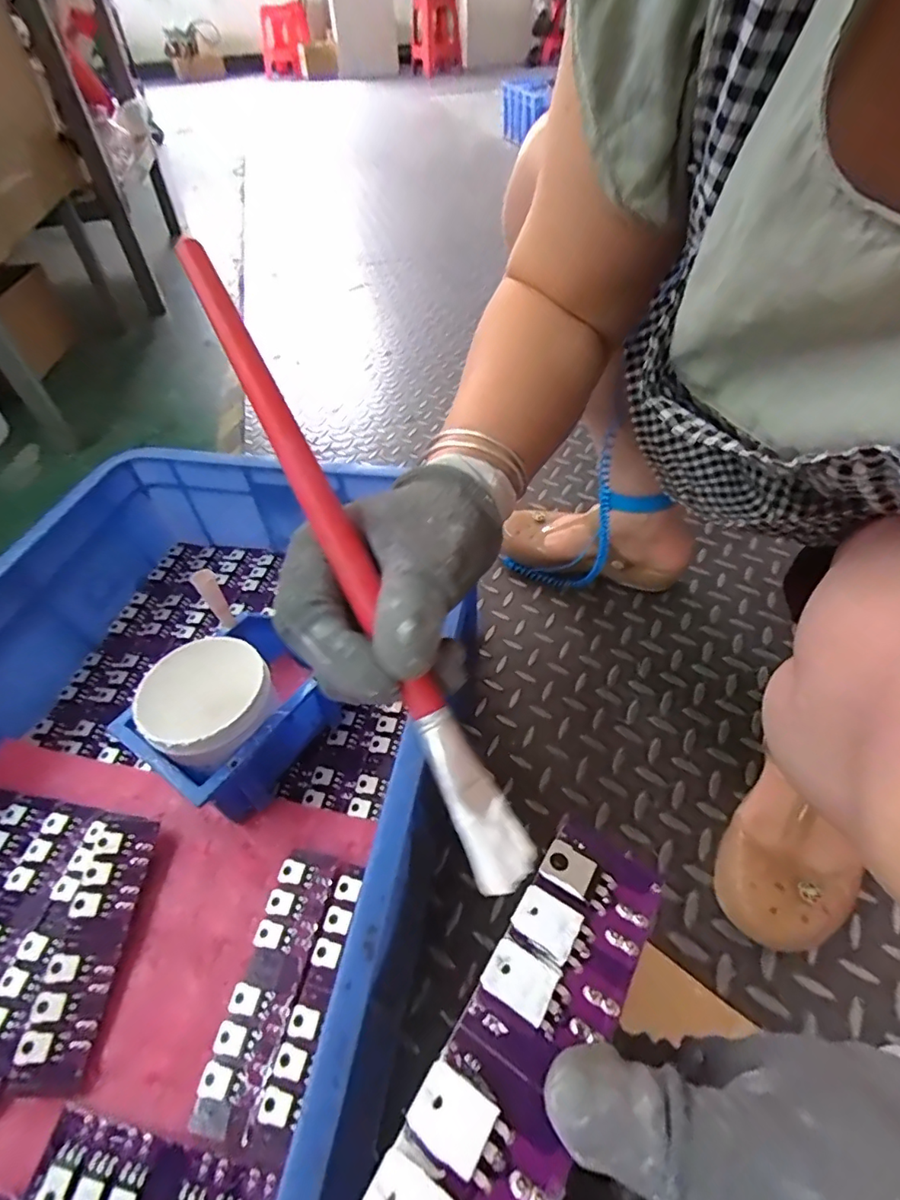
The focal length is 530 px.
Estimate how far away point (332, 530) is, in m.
0.20
